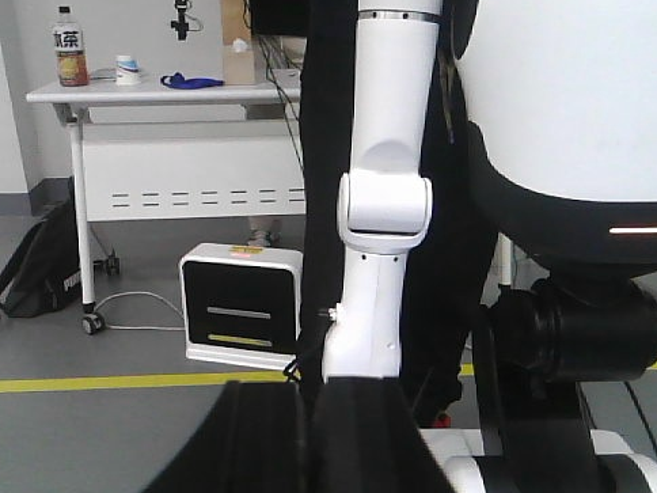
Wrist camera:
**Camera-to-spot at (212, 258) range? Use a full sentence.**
The estimated depth of the spot at (212, 258) from the camera is 1.929 m.

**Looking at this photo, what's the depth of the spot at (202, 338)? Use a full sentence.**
The camera is separated from the spot at (202, 338) by 2.028 m.

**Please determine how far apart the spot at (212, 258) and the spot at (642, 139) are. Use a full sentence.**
As the crow flies, the spot at (212, 258) to the spot at (642, 139) is 1.473 m.

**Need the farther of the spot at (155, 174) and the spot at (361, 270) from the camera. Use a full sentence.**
Between the spot at (155, 174) and the spot at (361, 270), the more distant from the lens is the spot at (155, 174).

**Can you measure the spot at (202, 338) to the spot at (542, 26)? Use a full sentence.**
The distance from the spot at (202, 338) to the spot at (542, 26) is 1.615 m.

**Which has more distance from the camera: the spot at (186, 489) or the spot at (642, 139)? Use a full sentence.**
Between the spot at (642, 139) and the spot at (186, 489), the more distant from the lens is the spot at (642, 139).

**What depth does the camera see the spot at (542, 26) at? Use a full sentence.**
From the look of it, the spot at (542, 26) is 0.593 m from the camera.

